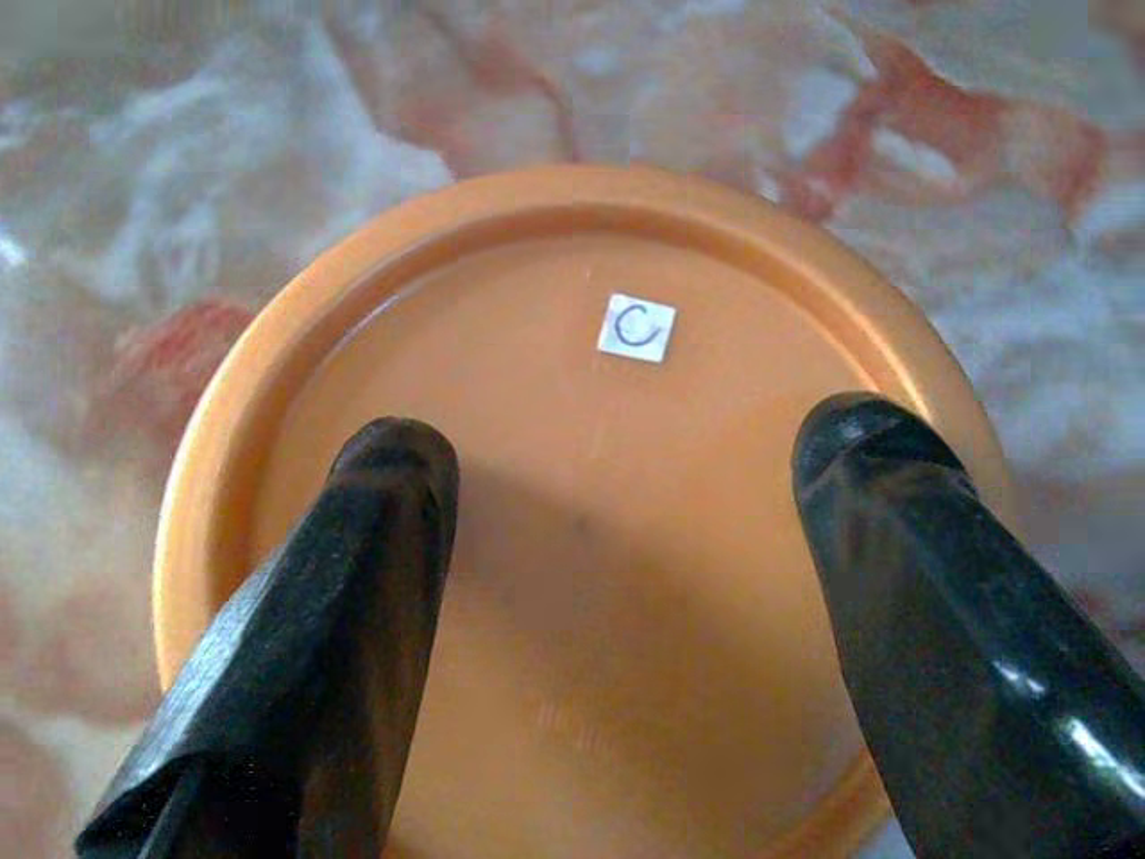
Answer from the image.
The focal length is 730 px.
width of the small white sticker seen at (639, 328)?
around 12 millimeters
